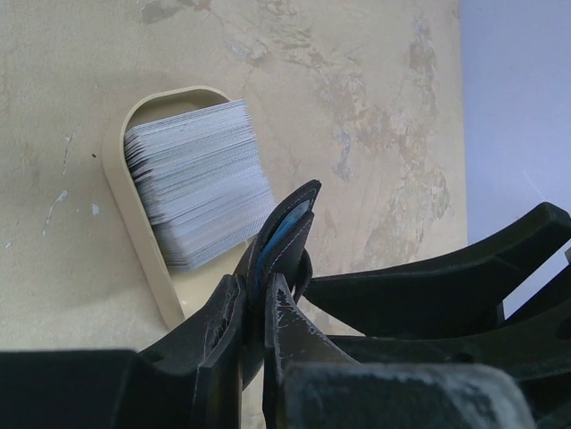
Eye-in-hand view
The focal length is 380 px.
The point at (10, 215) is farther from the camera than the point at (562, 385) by 113 mm.
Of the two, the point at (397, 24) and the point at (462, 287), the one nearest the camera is the point at (462, 287).
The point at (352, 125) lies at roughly 449 mm from the camera.
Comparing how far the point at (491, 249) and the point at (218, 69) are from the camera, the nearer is the point at (491, 249).
